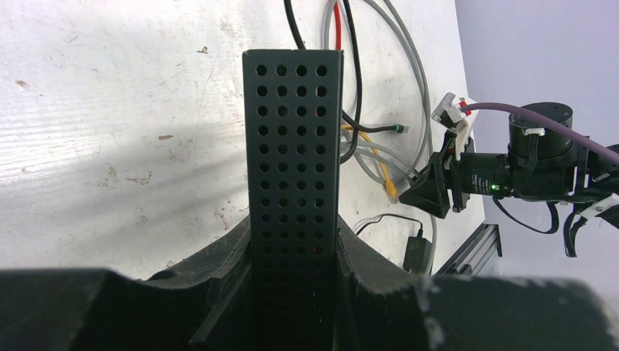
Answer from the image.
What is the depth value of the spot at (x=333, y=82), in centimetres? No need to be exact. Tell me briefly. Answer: The depth is 8cm.
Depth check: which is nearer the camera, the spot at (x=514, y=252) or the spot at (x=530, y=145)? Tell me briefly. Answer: The spot at (x=530, y=145) is the nearer one.
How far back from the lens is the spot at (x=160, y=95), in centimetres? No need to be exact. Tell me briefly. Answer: 27cm or so.
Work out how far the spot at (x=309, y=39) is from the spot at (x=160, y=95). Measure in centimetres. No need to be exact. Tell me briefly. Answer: Roughly 21cm.
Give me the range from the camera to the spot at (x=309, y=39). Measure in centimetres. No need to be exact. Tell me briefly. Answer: 39cm from the camera.
